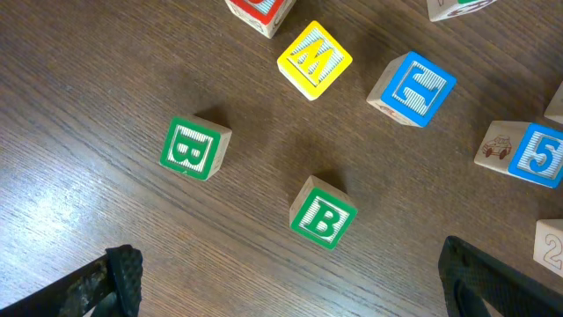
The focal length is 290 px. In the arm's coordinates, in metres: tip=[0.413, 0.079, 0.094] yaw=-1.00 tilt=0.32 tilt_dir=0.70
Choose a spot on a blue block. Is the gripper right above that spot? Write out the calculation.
Blue block: pixel (537, 164)
Where the gripper would land: (286, 187)
Error right in the picture ≈ 0.139 m
Error up in the picture ≈ 0.025 m
Picture right, in the arm's axes = (cos(yaw), sin(yaw)) = (cos(-1.00), sin(-1.00)) = (0.540, -0.841)
Picture up, in the arm's axes = (-sin(yaw), cos(yaw)) = (0.841, 0.540)
Move = error right × picture right + error up × picture up = 0.139 × (0.540, -0.841) + 0.025 × (0.841, 0.540) = (0.096, -0.103) m
New position = tip + move = (0.413, 0.079) + (0.096, -0.103) = (0.509, -0.024) m
Length of the move = √(0.096² + (-0.103)²) = 0.141 m
Lined up (within 0.02 m)? 0.141 ≥ 0.02, so no
